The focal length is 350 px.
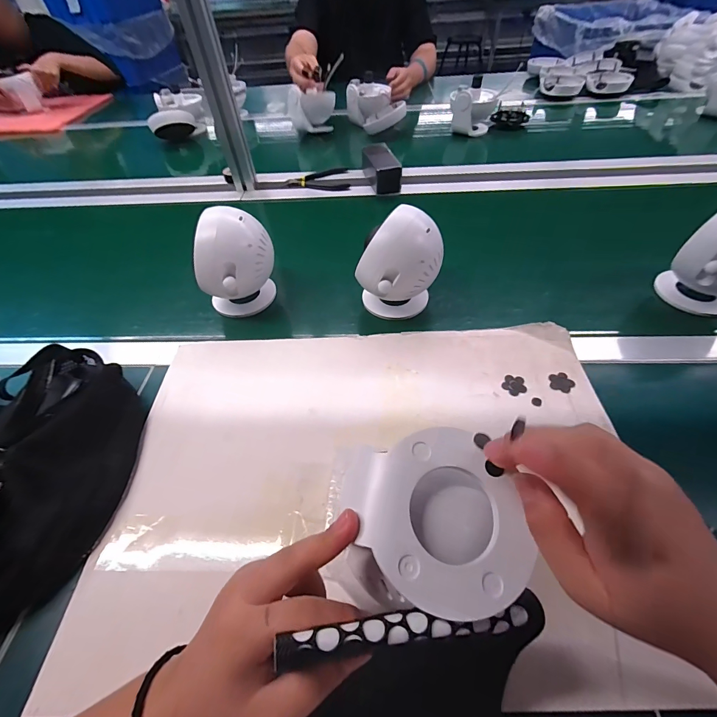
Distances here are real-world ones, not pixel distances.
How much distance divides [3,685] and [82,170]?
1.879 m

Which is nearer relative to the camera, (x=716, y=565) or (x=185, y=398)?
(x=716, y=565)

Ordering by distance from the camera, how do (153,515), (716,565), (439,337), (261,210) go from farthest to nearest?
(261,210) → (439,337) → (153,515) → (716,565)

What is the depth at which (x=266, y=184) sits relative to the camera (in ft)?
2.527

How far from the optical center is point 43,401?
0.340m

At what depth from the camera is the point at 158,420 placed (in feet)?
1.271

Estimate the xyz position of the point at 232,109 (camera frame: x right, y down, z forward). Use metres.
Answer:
(-0.237, -0.467, 0.660)

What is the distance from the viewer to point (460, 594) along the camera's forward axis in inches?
6.84

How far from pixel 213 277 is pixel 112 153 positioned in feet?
7.729

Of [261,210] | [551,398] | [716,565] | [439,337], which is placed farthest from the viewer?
[261,210]

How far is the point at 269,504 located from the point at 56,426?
22.0 cm

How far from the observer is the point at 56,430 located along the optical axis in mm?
338

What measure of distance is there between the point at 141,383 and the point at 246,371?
0.127 m

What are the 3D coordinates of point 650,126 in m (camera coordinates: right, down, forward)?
(0.945, -0.751, 1.140)

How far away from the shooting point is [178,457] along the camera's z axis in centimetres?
35.5

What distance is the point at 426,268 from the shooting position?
0.420 meters

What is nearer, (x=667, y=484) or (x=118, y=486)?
(x=667, y=484)

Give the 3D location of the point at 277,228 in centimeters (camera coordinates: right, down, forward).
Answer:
(-20.3, -32.4, 88.0)

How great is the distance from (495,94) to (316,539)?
1.095 meters

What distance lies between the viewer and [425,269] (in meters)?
0.420

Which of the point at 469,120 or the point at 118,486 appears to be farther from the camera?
the point at 469,120

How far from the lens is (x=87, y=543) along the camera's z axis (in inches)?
12.24

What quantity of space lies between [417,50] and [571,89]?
0.539 m
